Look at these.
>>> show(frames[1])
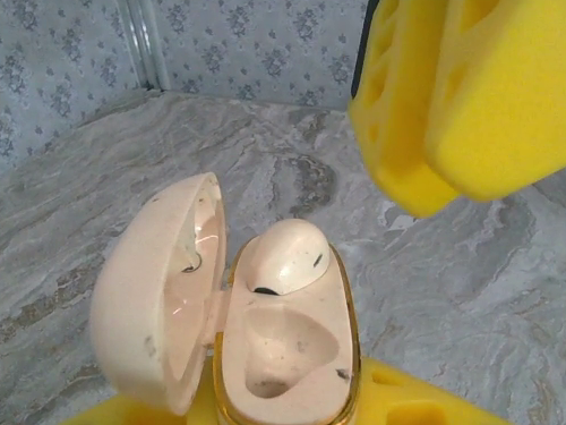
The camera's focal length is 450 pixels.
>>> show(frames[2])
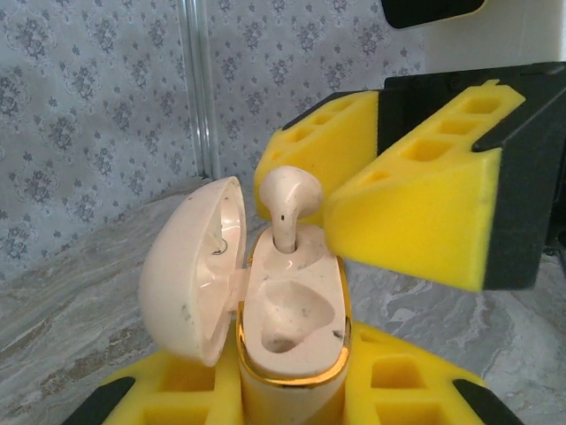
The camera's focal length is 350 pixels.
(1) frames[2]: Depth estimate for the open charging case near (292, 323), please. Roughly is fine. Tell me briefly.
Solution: It's 7 cm away.
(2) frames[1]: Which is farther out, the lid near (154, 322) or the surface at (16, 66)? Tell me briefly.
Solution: The surface at (16, 66) is farther.
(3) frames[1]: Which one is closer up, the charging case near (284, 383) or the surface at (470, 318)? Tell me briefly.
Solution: The charging case near (284, 383) is in front.
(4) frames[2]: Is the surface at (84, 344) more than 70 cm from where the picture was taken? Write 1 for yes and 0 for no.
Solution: 0
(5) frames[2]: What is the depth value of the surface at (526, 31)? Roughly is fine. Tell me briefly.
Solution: Somewhere near 11 cm.
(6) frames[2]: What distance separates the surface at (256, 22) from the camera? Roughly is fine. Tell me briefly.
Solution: I'd estimate 66 cm.
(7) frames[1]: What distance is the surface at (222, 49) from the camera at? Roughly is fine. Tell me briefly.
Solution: 77 cm.
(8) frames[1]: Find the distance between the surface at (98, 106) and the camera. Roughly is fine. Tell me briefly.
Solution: Roughly 75 cm.
